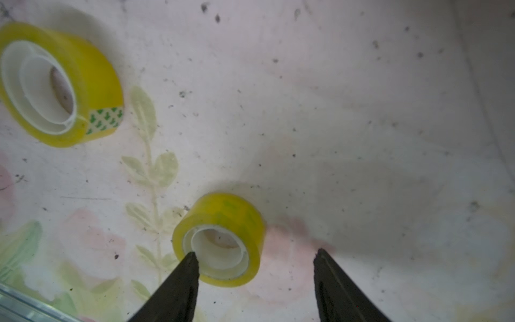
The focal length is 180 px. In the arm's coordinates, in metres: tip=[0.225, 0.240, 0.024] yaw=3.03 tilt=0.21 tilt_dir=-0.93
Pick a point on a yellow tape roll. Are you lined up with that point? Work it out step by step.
Yellow tape roll: at (94, 75)
Going straight down, the gripper lands at: (256, 260)
Error right in the image ~ -0.073 m
Error up in the image ~ 0.084 m
Image right, in the arm's axes = (cos(yaw), sin(yaw)) = (cos(3.03), sin(3.03)) = (-0.994, 0.111)
Image up, in the arm's axes = (-sin(yaw), cos(yaw)) = (-0.111, -0.994)
Move = error right * image right + error up * image up = -0.073 * (-0.994, 0.111) + 0.084 * (-0.111, -0.994) = (0.063, -0.092) m
Target = tip + move = (0.225, 0.240) + (0.063, -0.092) = (0.288, 0.148) m
Distance to move = sqrt(0.063**2 + (-0.092)**2) = 0.112 m
Lined up (within 0.02 m)? 0.112 >= 0.02, so no
